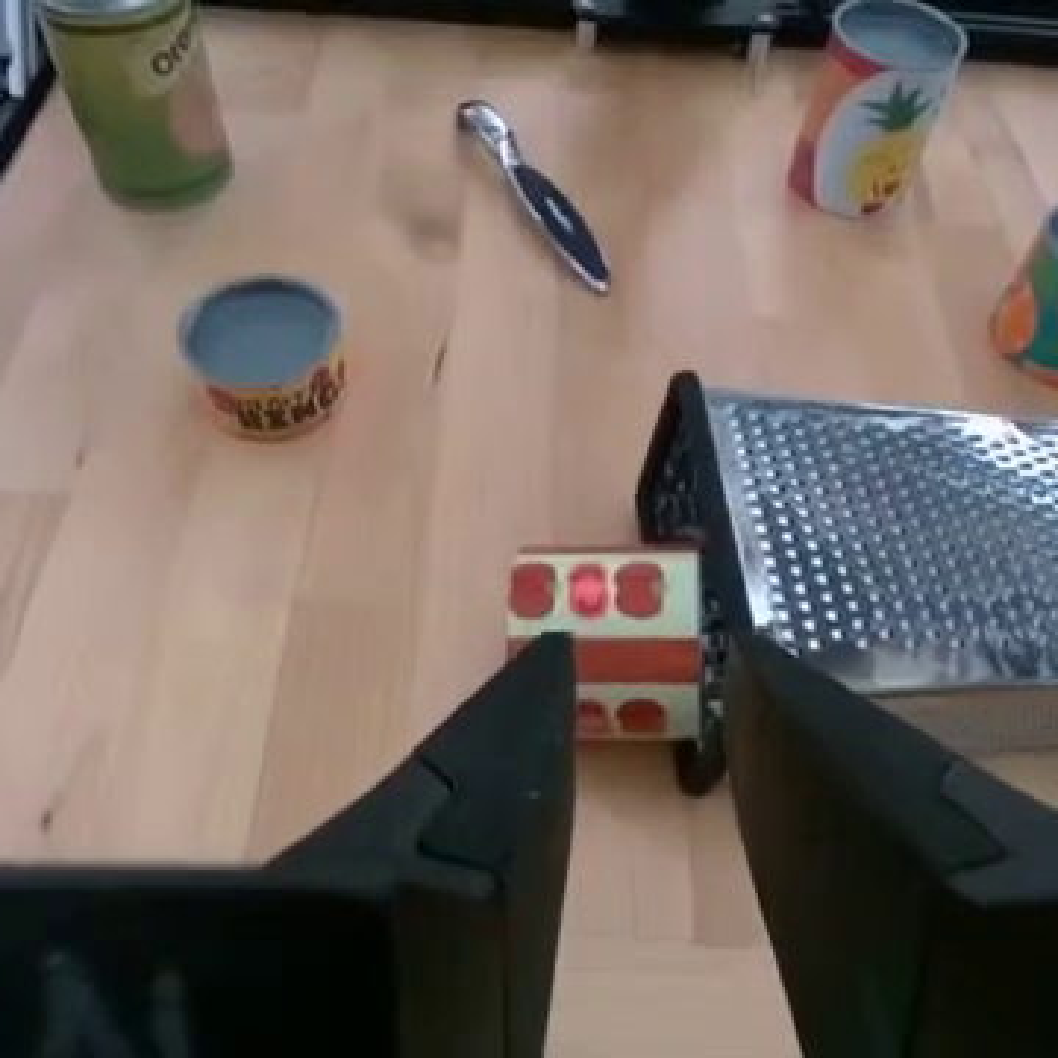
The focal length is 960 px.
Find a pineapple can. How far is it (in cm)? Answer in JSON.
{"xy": [894, 45], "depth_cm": 45.4}
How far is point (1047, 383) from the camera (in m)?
0.444
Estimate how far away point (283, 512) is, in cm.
37.4
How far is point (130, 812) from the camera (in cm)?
30.5
